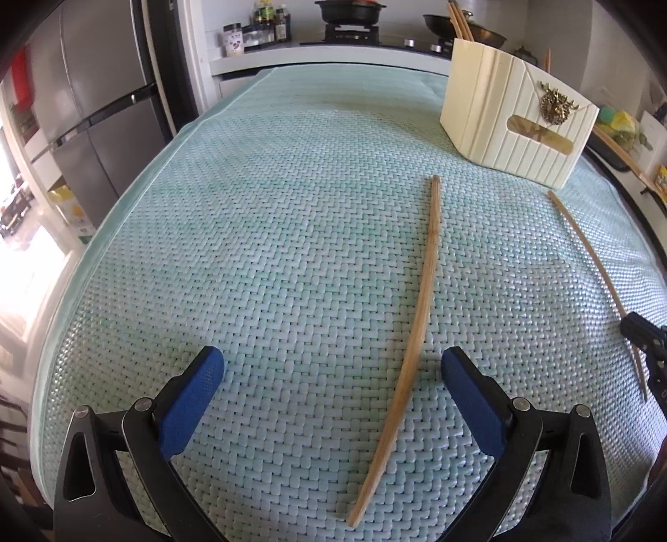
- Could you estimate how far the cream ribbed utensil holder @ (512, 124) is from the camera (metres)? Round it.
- Approx. 0.17 m.
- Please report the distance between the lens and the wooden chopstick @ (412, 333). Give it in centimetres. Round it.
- Approx. 12 cm.
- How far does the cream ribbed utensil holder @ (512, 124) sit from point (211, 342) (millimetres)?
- Approx. 298 mm.
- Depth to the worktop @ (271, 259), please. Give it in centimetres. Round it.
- Approx. 15 cm.
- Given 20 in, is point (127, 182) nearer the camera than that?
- No.
